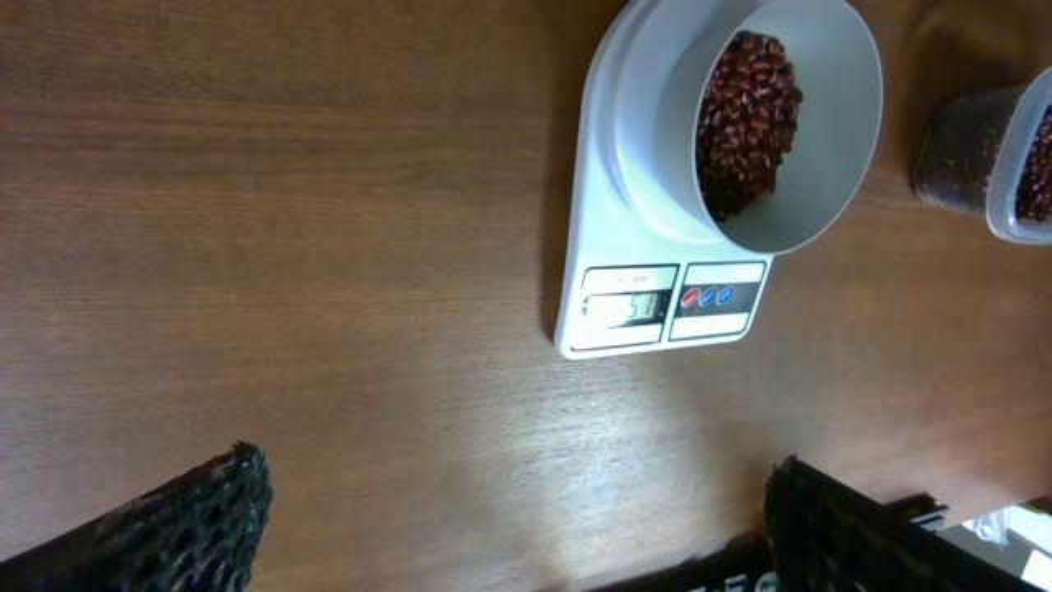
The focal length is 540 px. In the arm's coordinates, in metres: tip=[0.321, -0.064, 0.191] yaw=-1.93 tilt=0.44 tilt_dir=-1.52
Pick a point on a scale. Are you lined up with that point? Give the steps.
Scale: pixel (663, 285)
Where the gripper would land: (370, 258)
Error right in the picture ≈ 0.172 m
Error up in the picture ≈ -0.027 m
Picture right, in the arm's axes = (cos(yaw), sin(yaw)) = (cos(-1.93), sin(-1.93)) = (-0.352, -0.936)
Picture up, in the arm's axes = (-sin(yaw), cos(yaw)) = (0.936, -0.352)
Move = error right × picture right + error up × picture up = 0.172 × (-0.352, -0.936) + (-0.027) × (0.936, -0.352) = (-0.086, -0.151) m
Target = tip + move = (0.321, -0.064) + (-0.086, -0.151) = (0.235, -0.215) m
Distance to move = √((-0.086)² + (-0.151)²) = 0.174 m
Lined up (within 0.02 m)? 0.174 ≥ 0.02, so no
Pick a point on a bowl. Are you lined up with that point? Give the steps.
Bowl: pixel (819, 30)
Where the gripper would land: (370, 258)
Error right in the picture ≈ 0.212 m
Error up in the picture ≈ 0.113 m
Picture right, in the arm's axes = (cos(yaw), sin(yaw)) = (cos(-1.93), sin(-1.93)) = (-0.352, -0.936)
Picture up, in the arm's axes = (-sin(yaw), cos(yaw)) = (0.936, -0.352)
Move = error right × picture right + error up × picture up = 0.212 × (-0.352, -0.936) + 0.113 × (0.936, -0.352) = (0.031, -0.238) m
Target = tip + move = (0.321, -0.064) + (0.031, -0.238) = (0.352, -0.302) m
Distance to move = √(0.031² + (-0.238)²) = 0.240 m
Lined up (within 0.02 m)? 0.240 ≥ 0.02, so no
